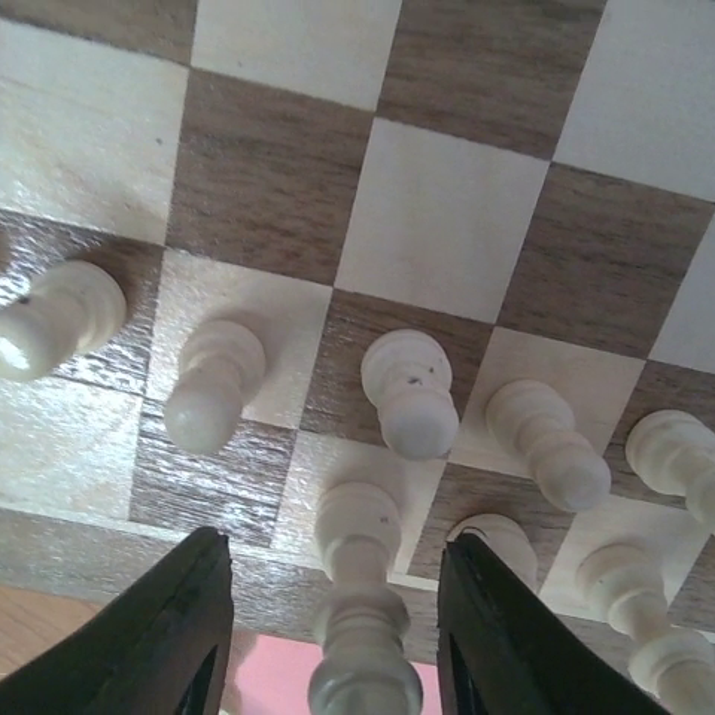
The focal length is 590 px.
[request] Project the fingertip-to-checkered wooden board @ column 560, row 186 vector onto the approach axis: how long is it (inches)?
[reply] 1.2 inches
[request] how far to strafe and how far to raise or lower to aim at the checkered wooden board @ column 560, row 186
Report lengths in inches.
[reply] right: 1.5 inches, then up: 2.2 inches
